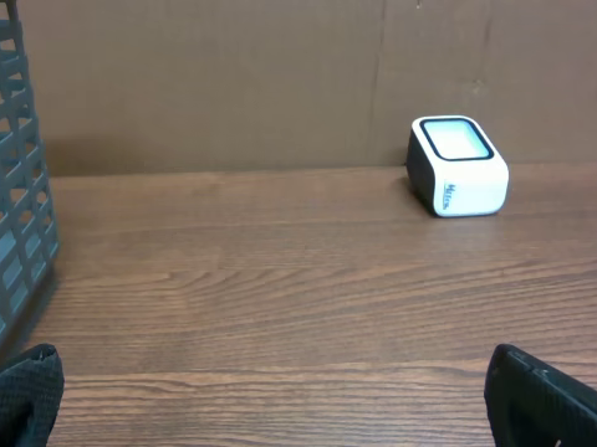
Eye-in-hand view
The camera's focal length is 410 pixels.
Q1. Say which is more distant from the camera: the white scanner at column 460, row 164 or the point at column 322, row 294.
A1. The white scanner at column 460, row 164

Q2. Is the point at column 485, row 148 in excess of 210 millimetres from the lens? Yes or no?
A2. Yes

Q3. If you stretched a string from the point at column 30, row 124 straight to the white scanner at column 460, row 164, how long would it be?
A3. About 438 millimetres

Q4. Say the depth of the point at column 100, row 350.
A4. About 310 millimetres

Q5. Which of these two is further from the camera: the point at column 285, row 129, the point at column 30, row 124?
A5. The point at column 285, row 129

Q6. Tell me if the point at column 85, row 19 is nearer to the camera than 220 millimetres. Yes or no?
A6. No

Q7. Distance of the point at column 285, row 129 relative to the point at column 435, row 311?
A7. About 357 millimetres

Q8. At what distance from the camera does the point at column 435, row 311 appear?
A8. About 360 millimetres

